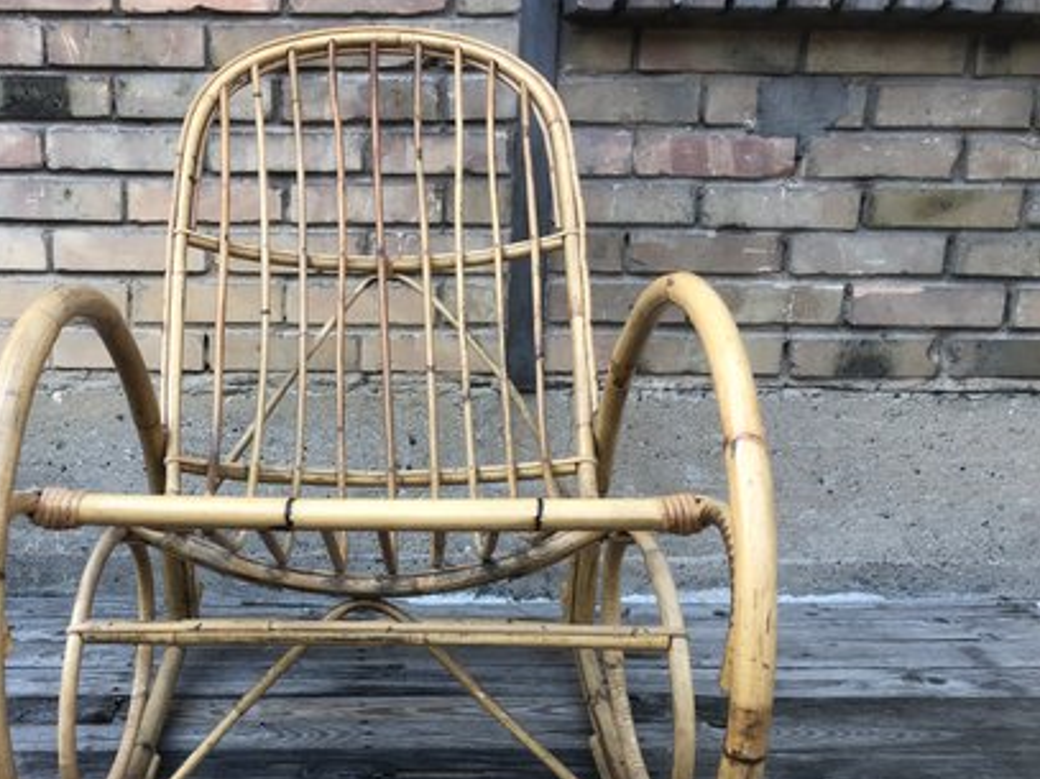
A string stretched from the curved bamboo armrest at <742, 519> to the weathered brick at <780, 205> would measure 0.95 meters.
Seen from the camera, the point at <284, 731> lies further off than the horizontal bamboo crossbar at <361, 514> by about 0.52 meters.
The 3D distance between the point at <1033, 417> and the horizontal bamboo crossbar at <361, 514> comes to 1.32 meters.
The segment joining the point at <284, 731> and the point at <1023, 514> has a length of 1.17 meters.
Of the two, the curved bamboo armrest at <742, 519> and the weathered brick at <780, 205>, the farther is the weathered brick.
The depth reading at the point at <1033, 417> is 2.45 meters.
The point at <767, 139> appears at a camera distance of 2.34 meters.
